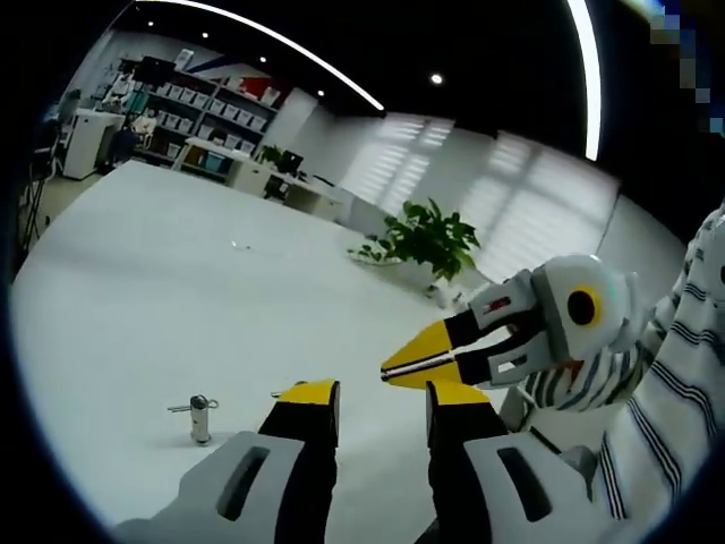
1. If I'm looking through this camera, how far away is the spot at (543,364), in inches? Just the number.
5.6
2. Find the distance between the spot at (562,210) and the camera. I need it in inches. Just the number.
73.8
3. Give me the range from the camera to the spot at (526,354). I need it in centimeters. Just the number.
14.4
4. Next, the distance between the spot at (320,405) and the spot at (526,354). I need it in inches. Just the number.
5.7
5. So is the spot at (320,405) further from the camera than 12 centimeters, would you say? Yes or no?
no
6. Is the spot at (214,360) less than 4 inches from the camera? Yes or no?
no
